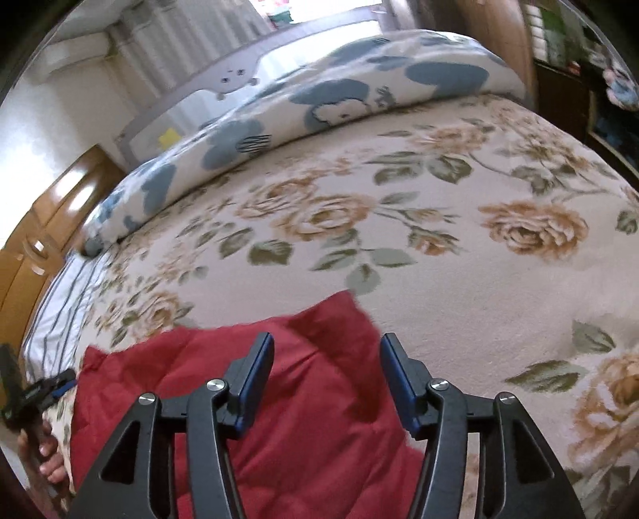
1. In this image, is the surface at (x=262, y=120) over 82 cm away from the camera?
No.
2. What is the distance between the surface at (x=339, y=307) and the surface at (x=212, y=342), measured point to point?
10.5 cm.
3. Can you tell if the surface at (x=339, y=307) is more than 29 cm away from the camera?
No.
